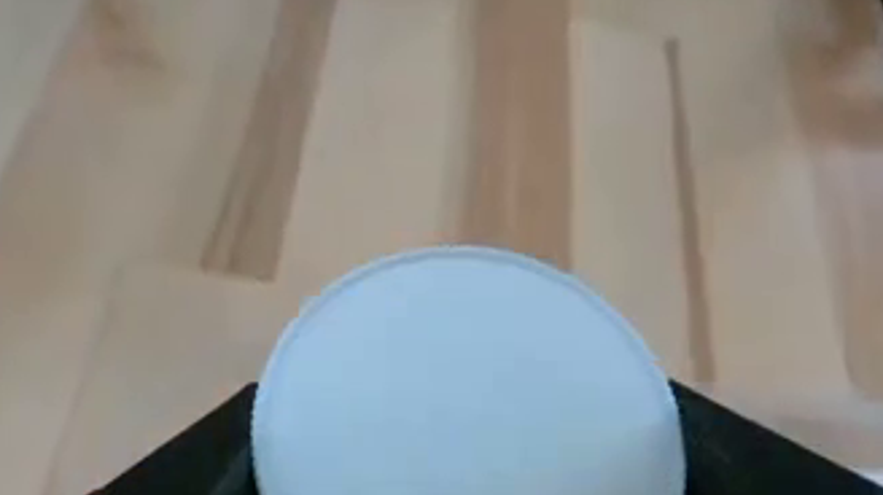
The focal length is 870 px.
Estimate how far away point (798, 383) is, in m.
0.26
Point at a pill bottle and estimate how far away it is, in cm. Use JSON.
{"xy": [469, 450], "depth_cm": 8.6}
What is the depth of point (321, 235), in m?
0.27
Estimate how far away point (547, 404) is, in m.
0.09
